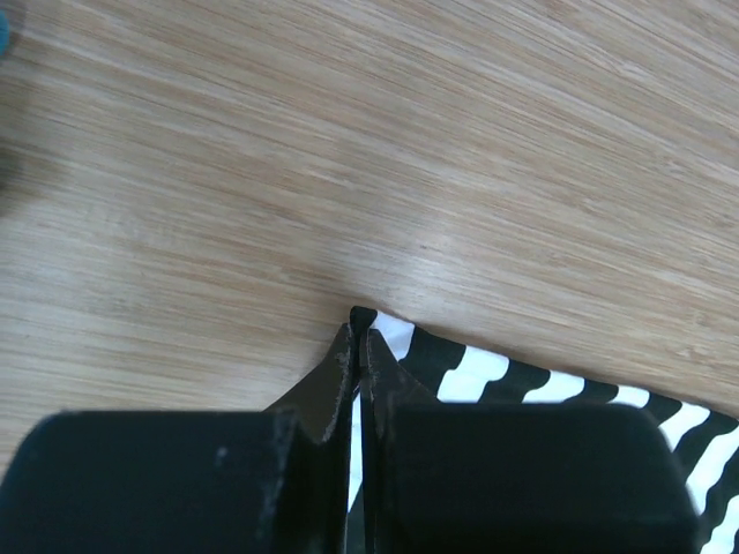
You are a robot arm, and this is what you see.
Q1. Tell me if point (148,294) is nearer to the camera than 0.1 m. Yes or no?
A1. No.

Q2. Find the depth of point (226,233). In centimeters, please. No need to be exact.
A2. 14 cm.

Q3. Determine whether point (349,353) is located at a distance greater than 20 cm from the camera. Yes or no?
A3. No.

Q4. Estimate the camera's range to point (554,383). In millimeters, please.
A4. 180 mm.

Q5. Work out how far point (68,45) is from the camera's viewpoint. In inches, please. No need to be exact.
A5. 4 in.

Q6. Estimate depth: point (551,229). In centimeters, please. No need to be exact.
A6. 16 cm.

